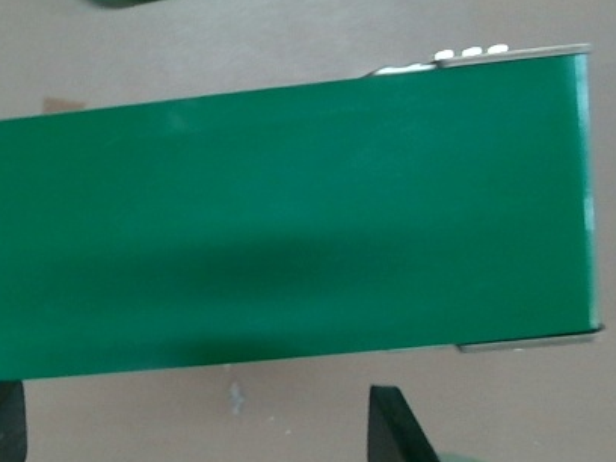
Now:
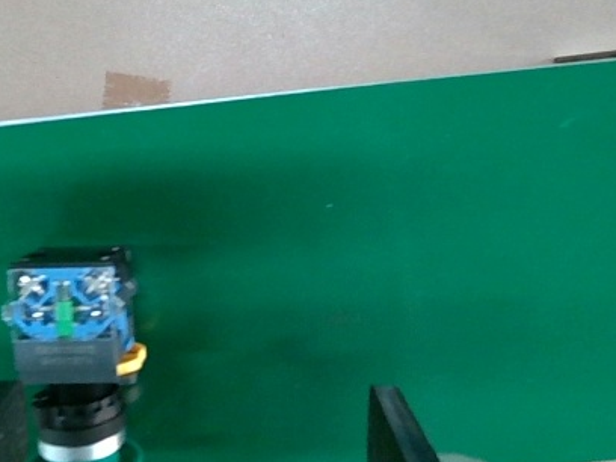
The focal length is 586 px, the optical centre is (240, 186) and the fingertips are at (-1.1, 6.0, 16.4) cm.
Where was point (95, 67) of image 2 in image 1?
[36, 94]
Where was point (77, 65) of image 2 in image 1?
[24, 93]
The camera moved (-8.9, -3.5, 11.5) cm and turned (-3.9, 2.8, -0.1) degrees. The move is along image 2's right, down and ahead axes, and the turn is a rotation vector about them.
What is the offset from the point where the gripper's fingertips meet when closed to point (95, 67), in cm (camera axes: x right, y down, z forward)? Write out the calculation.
Match in image 1: (36, 94)
Lens distortion: small
Without the rotation = (36, 94) rotated by (3.9, -2.8, 0.1) degrees = (1, 50)
Parallax in x = 1 - 95 = -94 px
Pixels from centre = 1 - 240 = -239 px
Depth = (focal length · move right - pixels from centre · move ahead) / parallax = (586 · (-8.9) - (-239) · 11.5) / (-94) = (-5215.4 - (-2748.5)) / (-94) = -2466.9 / (-94) = 26.2 cm
Right of the camera = (x - centre x) · depth / focal length = (95 - 240) · 26.2 / 586 = -6.5 cm
Down from the camera = (y - centre y) · depth / focal length = (67 - 186) · 26.2 / 586 = -5.3 cm
Offset = (right, down, depth) - fingertips = (-6.5, -5.3, 26.2) - (-1.1, 6.0, 16.4) = (-5.4, -11.3, 9.8) cm
If I closed now, would that point be between the fingertips? no
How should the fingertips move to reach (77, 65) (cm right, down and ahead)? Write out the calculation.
Match in image 1: (24, 93)
Lens distortion: small
Without the rotation = (24, 93) rotated by (3.9, -2.8, 0.1) degrees = (-12, 49)
Parallax in x = -12 - 77 = -89 px
Pixels from centre = -12 - 240 = -252 px
Depth = (focal length · move right - pixels from centre · move ahead) / parallax = (586 · (-8.9) - (-252) · 11.5) / (-89) = (-5215.4 - (-2898)) / (-89) = -2317.4 / (-89) = 26.0 cm
Right of the camera = (x - centre x) · depth / focal length = (77 - 240) · 26.0 / 586 = -7.2 cm
Down from the camera = (y - centre y) · depth / focal length = (65 - 186) · 26.0 / 586 = -5.4 cm
Offset = (right, down, depth) - fingertips = (-7.2, -5.4, 26.0) - (-1.1, 6.0, 16.4) = (-6.1, -11.4, 9.6) cm
If I closed now, would that point be between the fingertips? no
